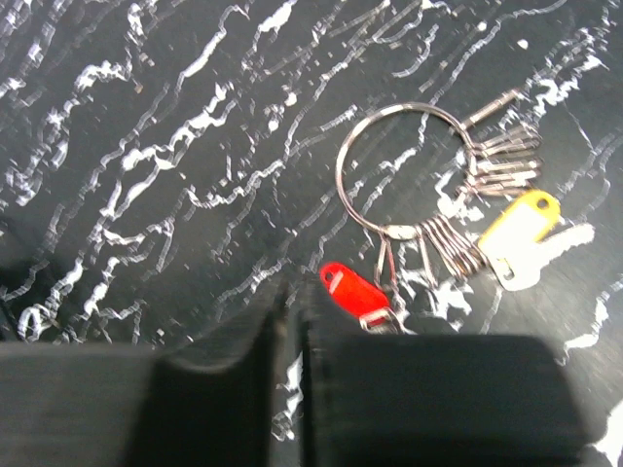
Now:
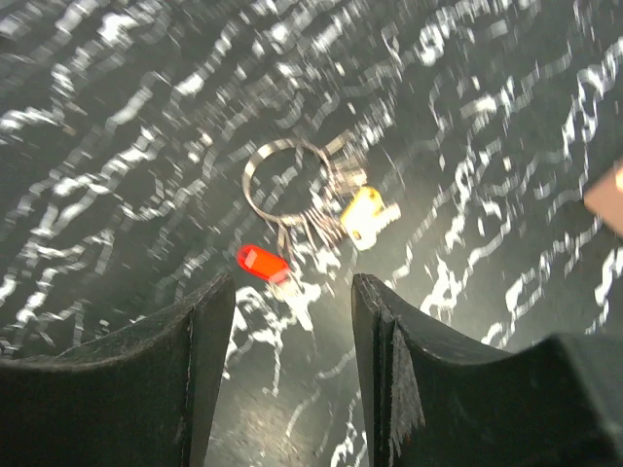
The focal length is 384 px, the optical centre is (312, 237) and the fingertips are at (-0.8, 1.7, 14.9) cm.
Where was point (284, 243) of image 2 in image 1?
[386, 267]
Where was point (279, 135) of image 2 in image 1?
[395, 94]
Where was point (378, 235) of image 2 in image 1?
[544, 271]
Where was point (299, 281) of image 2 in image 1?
[402, 326]
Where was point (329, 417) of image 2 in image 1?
out of view
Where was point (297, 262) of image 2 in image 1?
[402, 296]
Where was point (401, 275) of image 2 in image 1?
[581, 349]
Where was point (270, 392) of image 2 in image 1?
out of view
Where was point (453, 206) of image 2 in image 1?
out of view
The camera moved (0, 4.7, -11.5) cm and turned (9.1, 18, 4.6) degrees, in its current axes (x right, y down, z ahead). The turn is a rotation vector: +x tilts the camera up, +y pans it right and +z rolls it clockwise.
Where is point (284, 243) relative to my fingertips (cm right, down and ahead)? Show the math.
Match in image 1: (386, 267)
Lens distortion: small
With the camera's turn undone = (386, 267) rotated by (-9.1, -18, -4.6) degrees = (269, 328)
Disparity in y = 328 - 243 = 85 px
Pixels from centre = 328 - 237 = 91 px
Depth = (focal length * move down - pixels from centre * move ahead) / disparity = (384 * 4.7 - 91 * (-11.5)) / 85 = (1804.8 - (-1046.5)) / 85 = 2851.3 / 85 = 33.5 cm
Right of the camera = (x - centre x) * depth / focal length = (284 - 312) * 33.5 / 384 = -2.4 cm
Down from the camera = (y - centre y) * depth / focal length = (243 - 237) * 33.5 / 384 = 0.5 cm
From the fingertips = (right, down, depth) - fingertips = (-2.4, 0.5, 33.5) - (-0.8, 1.7, 14.9) = (-1.6, -1.2, 18.6) cm
Between the fingers? no
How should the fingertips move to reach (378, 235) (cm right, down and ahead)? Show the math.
Match in image 1: (544, 271)
Lens distortion: small
With the camera's turn undone = (544, 271) rotated by (-9.1, -18, -4.6) degrees = (409, 314)
Disparity in y = 314 - 235 = 79 px
Pixels from centre = 314 - 237 = 77 px
Depth = (focal length * move down - pixels from centre * move ahead) / disparity = (384 * 4.7 - 77 * (-11.5)) / 79 = (1804.8 - (-885.5)) / 79 = 2690.3 / 79 = 34.1 cm
Right of the camera = (x - centre x) * depth / focal length = (378 - 312) * 34.1 / 384 = 5.9 cm
Down from the camera = (y - centre y) * depth / focal length = (235 - 237) * 34.1 / 384 = -0.2 cm
From the fingertips = (right, down, depth) - fingertips = (5.9, -0.2, 34.1) - (-0.8, 1.7, 14.9) = (6.7, -1.9, 19.2) cm
Between the fingers? no
